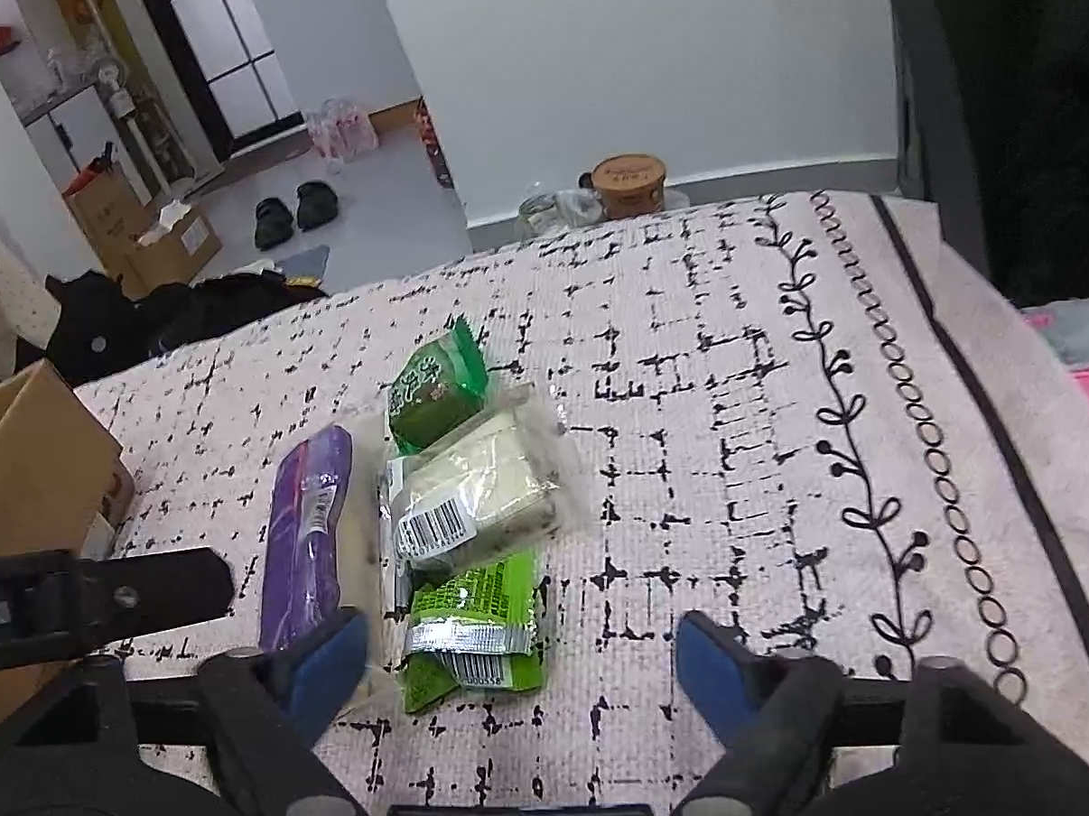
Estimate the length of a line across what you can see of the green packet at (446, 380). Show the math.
Actual span ≈ 4.5 cm
Endpoints: (388, 420), (482, 356)
Apparent span = √((482 − 388)² + (420 − 356)²) = 114 px
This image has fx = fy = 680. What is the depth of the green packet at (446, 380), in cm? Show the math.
Depth = focal length × actual span / apparent span = 680 × 4.5 / 114 = 26.8 cm
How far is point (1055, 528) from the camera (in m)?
0.150
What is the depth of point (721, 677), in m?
0.102
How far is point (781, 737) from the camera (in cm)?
7.0
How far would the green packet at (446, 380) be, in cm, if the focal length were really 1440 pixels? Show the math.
Depth = focal length × actual span / apparent span = 1440 × 4.5 / 114 = 56.8 cm
